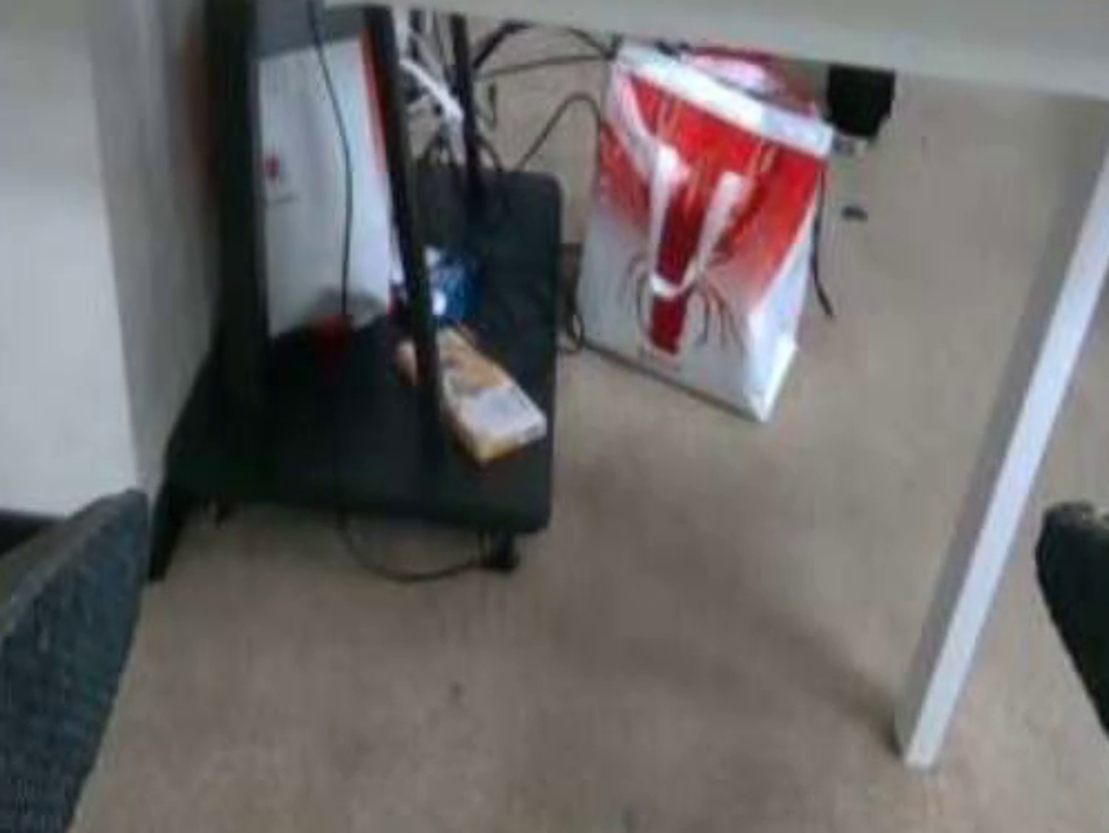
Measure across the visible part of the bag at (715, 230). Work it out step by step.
Actual size ≈ 28.0 cm
Edge pixels: (592, 209), (811, 248)
Apparent size = √((811 − 592)² + (248 − 209)²) = 222 px
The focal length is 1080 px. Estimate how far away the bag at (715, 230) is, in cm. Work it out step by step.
Distance from the camera = focal length × actual size ÷ apparent size = 1080 × 28.0 ÷ 222 = 136.2 cm
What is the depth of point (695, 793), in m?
1.01
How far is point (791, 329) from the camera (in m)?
1.48
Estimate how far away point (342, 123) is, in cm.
114.8
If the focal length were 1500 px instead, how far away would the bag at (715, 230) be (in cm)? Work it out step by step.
Distance from the camera = focal length × actual size ÷ apparent size = 1500 × 28.0 ÷ 222 = 189.2 cm
